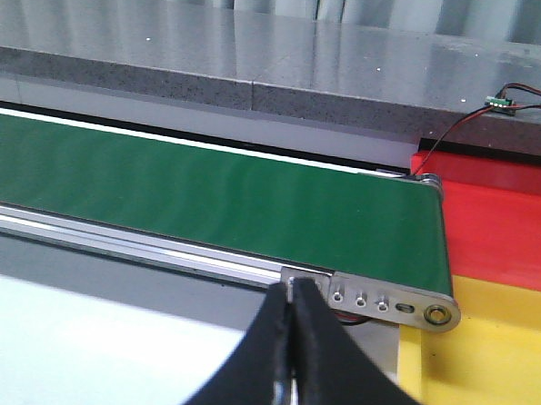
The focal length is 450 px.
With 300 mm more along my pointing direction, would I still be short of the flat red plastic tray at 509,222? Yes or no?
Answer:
Yes
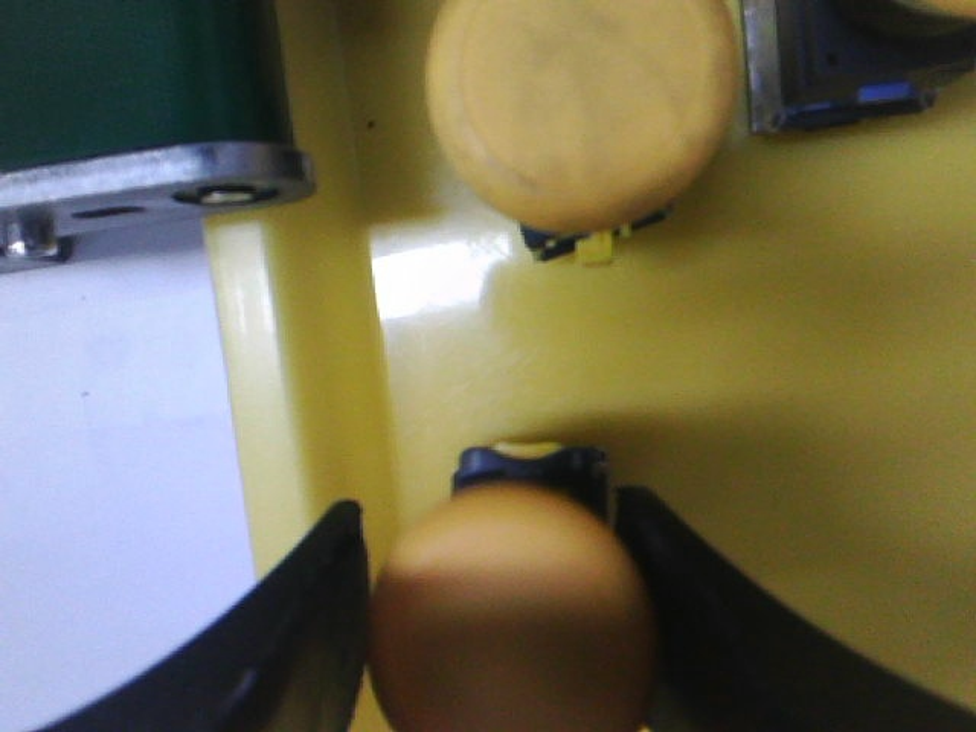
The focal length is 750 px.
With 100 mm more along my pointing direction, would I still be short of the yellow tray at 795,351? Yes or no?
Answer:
No
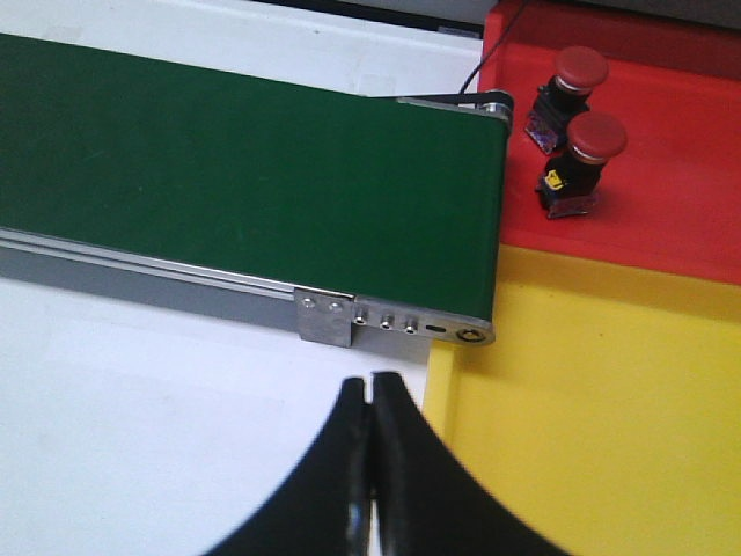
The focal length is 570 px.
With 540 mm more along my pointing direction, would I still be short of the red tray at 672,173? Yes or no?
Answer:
No
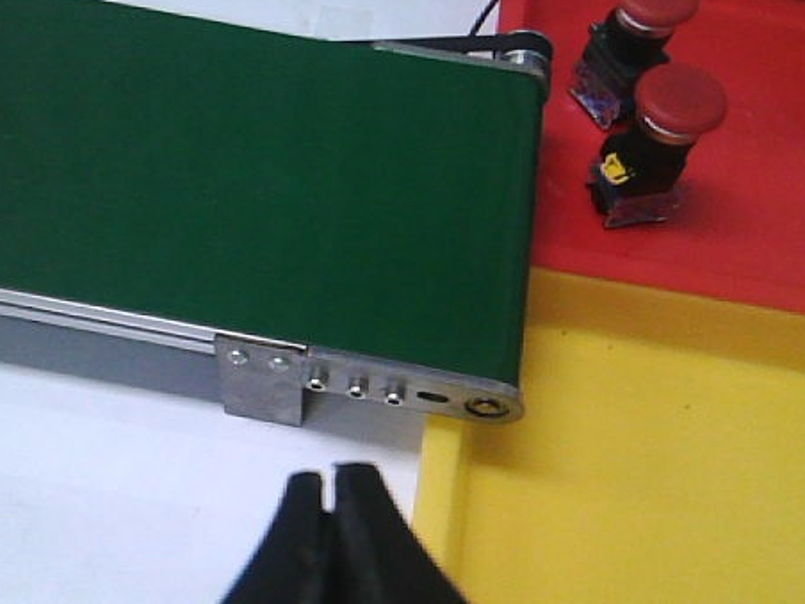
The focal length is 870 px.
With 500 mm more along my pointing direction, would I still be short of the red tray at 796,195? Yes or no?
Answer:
No
